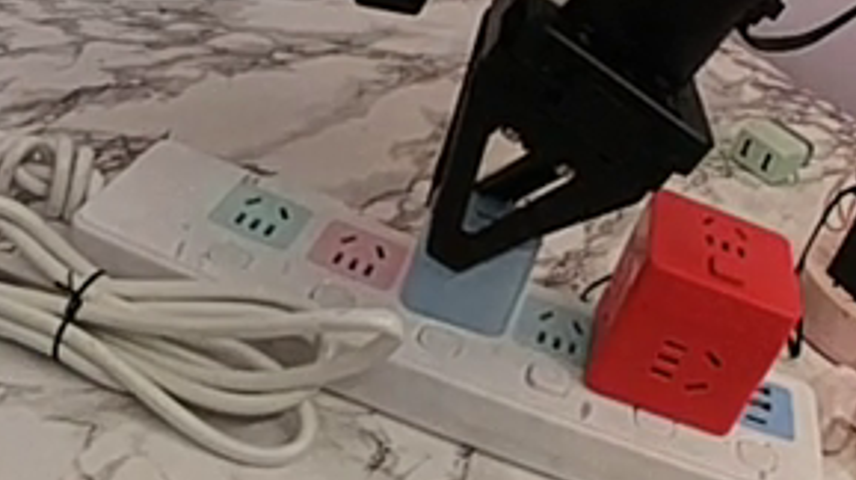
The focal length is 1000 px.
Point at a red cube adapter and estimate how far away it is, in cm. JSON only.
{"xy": [697, 318], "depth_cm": 32.6}
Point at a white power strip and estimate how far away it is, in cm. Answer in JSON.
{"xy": [185, 214], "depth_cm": 37.9}
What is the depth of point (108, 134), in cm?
47.5
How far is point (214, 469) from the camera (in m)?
0.312
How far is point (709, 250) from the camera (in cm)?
34.3
